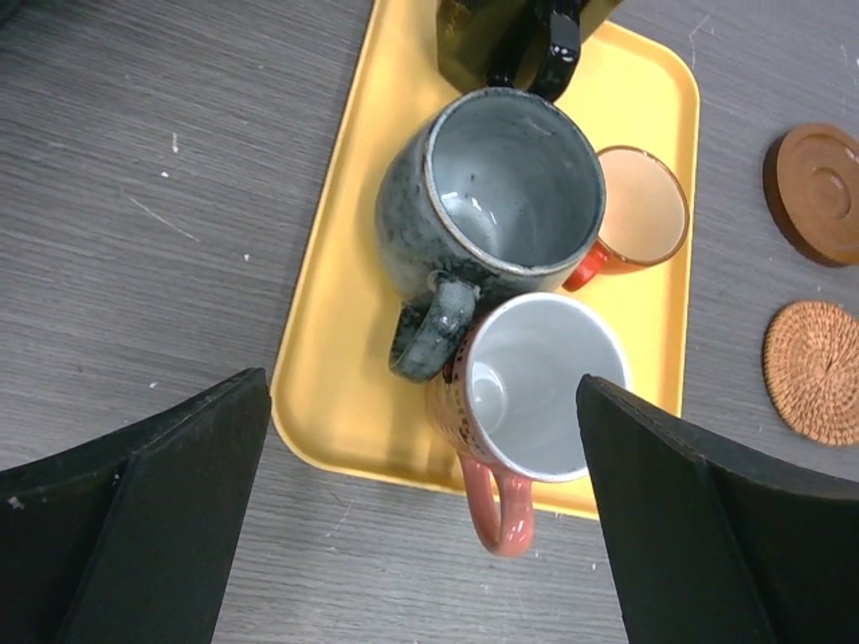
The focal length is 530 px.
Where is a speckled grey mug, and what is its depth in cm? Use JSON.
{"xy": [490, 201], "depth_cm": 28.3}
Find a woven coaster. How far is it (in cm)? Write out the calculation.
Pixel: (812, 336)
Edges: (811, 301), (811, 438)
Apparent size = 438 - 301 = 137 px
Real size ≈ 9.3 cm
Distance from the camera = focal length × real size / apparent size = 530 × 9.3 / 137 = 36.0 cm
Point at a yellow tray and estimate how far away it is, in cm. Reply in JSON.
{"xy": [353, 419], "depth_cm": 25.4}
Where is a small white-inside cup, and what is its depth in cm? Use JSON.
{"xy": [541, 341], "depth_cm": 23.0}
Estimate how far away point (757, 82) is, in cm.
38.9
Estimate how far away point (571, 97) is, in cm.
32.9
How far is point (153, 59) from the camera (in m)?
0.260
